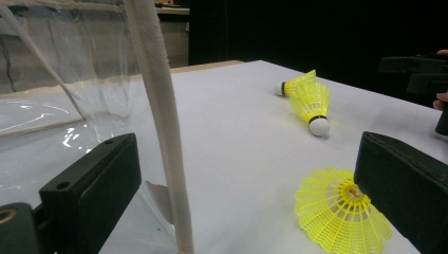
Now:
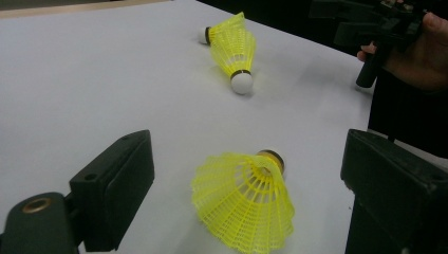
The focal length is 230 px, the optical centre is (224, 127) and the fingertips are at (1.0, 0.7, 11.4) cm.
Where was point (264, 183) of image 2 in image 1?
[352, 206]
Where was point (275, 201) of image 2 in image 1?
[367, 219]
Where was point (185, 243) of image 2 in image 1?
[290, 243]
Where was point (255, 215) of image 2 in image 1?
[348, 230]
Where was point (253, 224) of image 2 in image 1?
[347, 237]
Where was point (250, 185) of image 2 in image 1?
[340, 207]
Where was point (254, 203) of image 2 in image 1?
[345, 221]
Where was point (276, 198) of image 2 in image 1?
[368, 216]
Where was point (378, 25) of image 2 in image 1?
out of view
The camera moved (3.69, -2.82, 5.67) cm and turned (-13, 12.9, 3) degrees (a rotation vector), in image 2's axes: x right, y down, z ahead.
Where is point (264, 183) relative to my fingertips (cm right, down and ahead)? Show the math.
In image 1: (352, 206)
Lens distortion: small
Without the rotation = (352, 206) rotated by (13, -12.9, -3) degrees = (289, 142)
Parallax in y = 142 - 183 = -41 px
Pixels from centre = 142 - 127 = 15 px
Depth = (focal length × move down - pixels from centre × move ahead) / parallax = (230 × (-2.82) - 15 × 5.67) / (-41) = (-648.6 - 85.05) / (-41) = -733.65 / (-41) = 17.9 cm
Right of the camera = (x - centre x) × depth / focal length = (264 - 224) × 17.9 / 230 = 3.1 cm
Down from the camera = (y - centre y) × depth / focal length = (183 - 127) × 17.9 / 230 = 4.4 cm
From the fingertips = (right, down, depth) - fingertips = (3.1, 4.4, 17.9) - (1.0, 0.7, 11.4) = (2.1, 3.7, 6.5) cm
If I closed now, would that point be between the fingertips? no
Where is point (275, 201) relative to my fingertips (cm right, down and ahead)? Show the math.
In image 1: (367, 219)
Lens distortion: small
Without the rotation = (367, 219) rotated by (13, -12.9, -3) degrees = (300, 151)
Parallax in y = 151 - 201 = -50 px
Pixels from centre = 151 - 127 = 24 px
Depth = (focal length × move down - pixels from centre × move ahead) / parallax = (230 × (-2.82) - 24 × 5.67) / (-50) = (-648.6 - 136.08) / (-50) = -784.68 / (-50) = 15.7 cm
Right of the camera = (x - centre x) × depth / focal length = (275 - 224) × 15.7 / 230 = 3.5 cm
Down from the camera = (y - centre y) × depth / focal length = (201 - 127) × 15.7 / 230 = 5.1 cm
From the fingertips = (right, down, depth) - fingertips = (3.5, 5.1, 15.7) - (1.0, 0.7, 11.4) = (2.5, 4.4, 4.3) cm
If I closed now, would that point be between the fingertips? no
